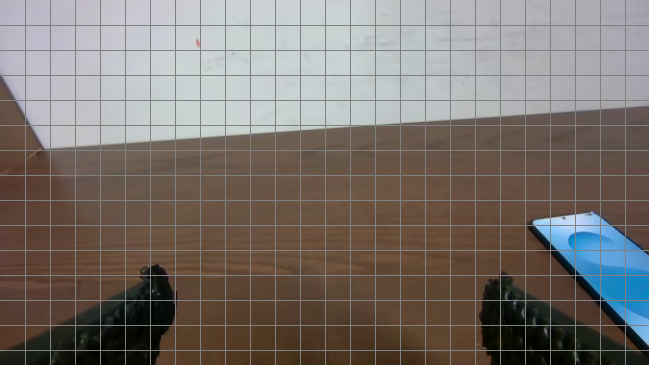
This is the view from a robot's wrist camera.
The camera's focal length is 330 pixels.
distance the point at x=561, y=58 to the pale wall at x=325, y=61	402 millimeters
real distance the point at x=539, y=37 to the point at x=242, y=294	597 millimeters
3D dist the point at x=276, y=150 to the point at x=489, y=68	389 millimeters
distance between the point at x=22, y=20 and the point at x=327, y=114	495 millimeters
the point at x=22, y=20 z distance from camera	506 millimeters
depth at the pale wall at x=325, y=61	548 millimeters
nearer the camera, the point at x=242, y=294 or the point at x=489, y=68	the point at x=242, y=294
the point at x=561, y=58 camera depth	555 millimeters
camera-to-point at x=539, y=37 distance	537 millimeters
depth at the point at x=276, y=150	550 millimeters
